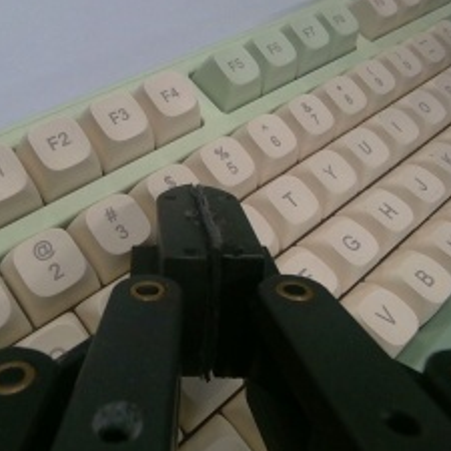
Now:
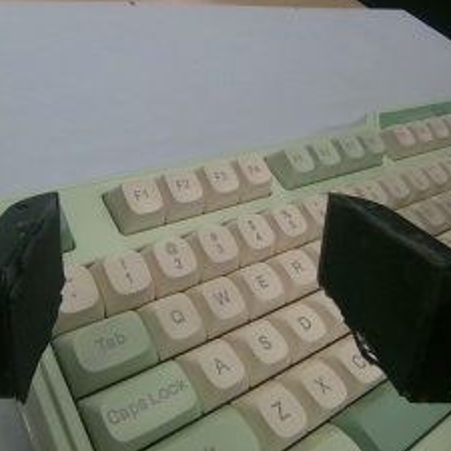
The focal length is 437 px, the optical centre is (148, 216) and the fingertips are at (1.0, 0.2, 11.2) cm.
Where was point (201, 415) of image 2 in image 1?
out of view
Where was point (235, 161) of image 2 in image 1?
[140, 88]
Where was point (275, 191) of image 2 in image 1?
[208, 119]
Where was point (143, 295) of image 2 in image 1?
[5, 334]
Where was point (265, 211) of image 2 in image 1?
[191, 156]
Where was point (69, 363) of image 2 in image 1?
out of view
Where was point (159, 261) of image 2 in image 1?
[23, 276]
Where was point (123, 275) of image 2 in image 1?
out of view
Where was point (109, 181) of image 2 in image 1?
out of view
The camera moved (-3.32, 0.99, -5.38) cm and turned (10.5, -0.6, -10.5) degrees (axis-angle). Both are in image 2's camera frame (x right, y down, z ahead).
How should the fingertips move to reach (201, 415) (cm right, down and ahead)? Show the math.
Match in image 1: out of view, so can't triangulate
Depth by eye ≈ 12.4 cm
Right of the camera = (x − centre x) × depth ÷ focal length = (201 − 148) × 12.4 ÷ 437 = 1.5 cm
Down from the camera = (y − centre y) × depth ÷ focal length = (415 − 216) × 12.4 ÷ 437 = 5.6 cm
From the fingertips = (right, down, depth) − fingertips = (1.5, 5.6, 12.4) − (1.0, 0.2, 11.2) = (0.5, 5.4, 1.2) cm
Between the fingers? no
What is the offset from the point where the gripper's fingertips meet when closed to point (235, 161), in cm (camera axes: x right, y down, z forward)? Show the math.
Match in image 1: (140, 88)
Lens distortion: small
Corrected for the turn = (140, 88) rotated by (-10.5, 0.6, 10.5) degrees = (160, 172)
Shift in x = 160 − 235 = -75 px
Pixels from centre = 160 − 148 = 12 px
Depth = (focal length × move right − pixels from centre × move ahead) ÷ shift = (437 × (-3.32) − 12 × (-5.38)) ÷ (-75) = (-1450.84 − (-64.56)) ÷ (-75) = -1386.28 ÷ (-75) = 18.5 cm
Right of the camera = (x − centre x) × depth ÷ focal length = (235 − 148) × 18.5 ÷ 437 = 3.7 cm
Down from the camera = (y − centre y) × depth ÷ focal length = (161 − 216) × 18.5 ÷ 437 = -2.3 cm
From the fingertips = (right, down, depth) − fingertips = (3.7, -2.3, 18.5) − (1.0, 0.2, 11.2) = (2.7, -2.5, 7.3) cm
Between the fingers? no
